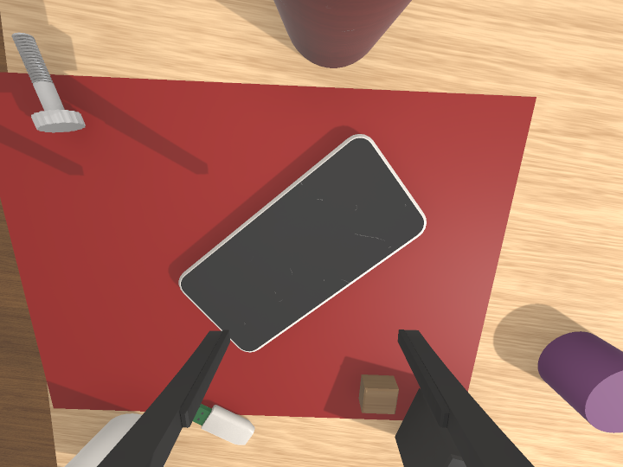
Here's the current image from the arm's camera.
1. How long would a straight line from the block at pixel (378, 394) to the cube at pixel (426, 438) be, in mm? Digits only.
36
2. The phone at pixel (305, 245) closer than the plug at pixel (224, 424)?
Yes
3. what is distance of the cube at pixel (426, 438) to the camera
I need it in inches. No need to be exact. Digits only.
6
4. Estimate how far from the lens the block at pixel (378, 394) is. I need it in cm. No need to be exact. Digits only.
17
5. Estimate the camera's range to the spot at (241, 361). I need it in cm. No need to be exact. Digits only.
18
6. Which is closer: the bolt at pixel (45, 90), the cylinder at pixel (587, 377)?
bolt
